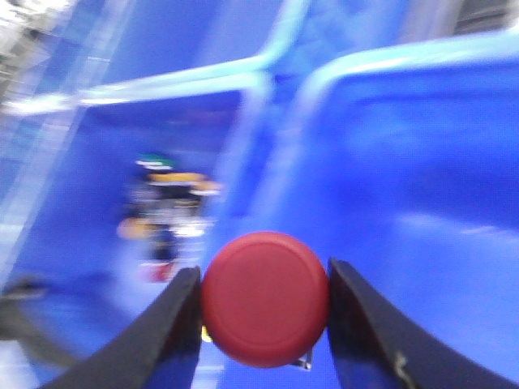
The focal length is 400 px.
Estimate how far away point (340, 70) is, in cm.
23.4
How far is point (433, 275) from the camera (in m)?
0.30
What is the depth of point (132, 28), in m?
0.57
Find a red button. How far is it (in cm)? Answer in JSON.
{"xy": [266, 298], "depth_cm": 11.9}
